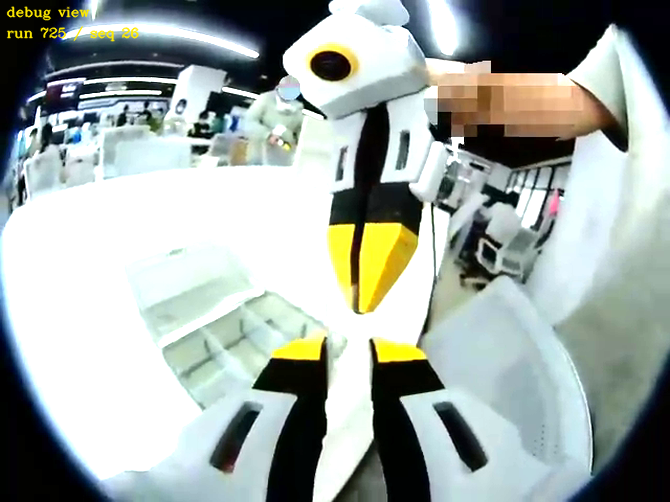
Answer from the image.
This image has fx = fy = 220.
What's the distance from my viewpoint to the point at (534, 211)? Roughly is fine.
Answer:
3.0 m
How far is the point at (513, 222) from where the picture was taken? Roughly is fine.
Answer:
1.9 m
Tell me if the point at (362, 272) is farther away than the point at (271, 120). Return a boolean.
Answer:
false
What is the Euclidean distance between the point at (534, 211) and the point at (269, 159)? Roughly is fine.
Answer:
4.4 m
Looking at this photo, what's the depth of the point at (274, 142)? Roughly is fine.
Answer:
1.3 m
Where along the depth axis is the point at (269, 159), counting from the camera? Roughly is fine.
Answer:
1.4 m
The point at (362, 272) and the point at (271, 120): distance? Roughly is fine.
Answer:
1.5 m
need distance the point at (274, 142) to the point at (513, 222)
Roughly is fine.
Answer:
2.4 m
